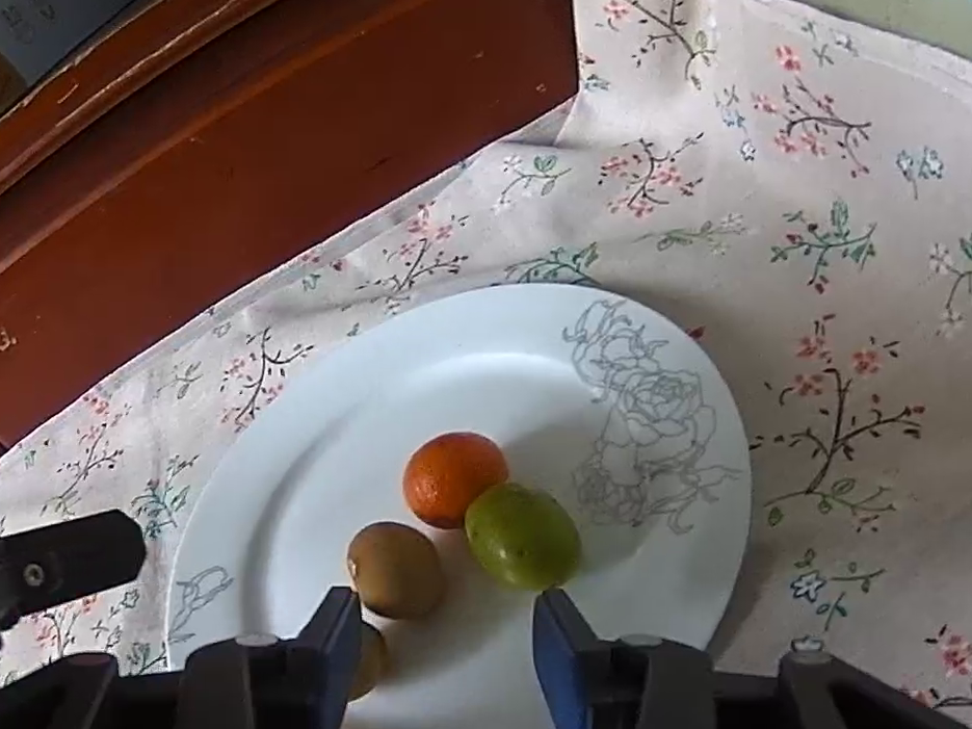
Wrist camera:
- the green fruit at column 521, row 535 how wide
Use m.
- Looks like 0.034 metres.
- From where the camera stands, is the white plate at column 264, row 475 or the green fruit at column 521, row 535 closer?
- The green fruit, I think.
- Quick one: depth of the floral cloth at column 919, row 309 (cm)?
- The depth is 21.5 centimetres.
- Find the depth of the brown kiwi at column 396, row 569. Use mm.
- It's about 223 millimetres away.
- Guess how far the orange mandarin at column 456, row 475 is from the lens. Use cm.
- About 22.9 centimetres.
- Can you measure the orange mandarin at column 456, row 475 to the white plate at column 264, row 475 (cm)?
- Around 10.3 centimetres.
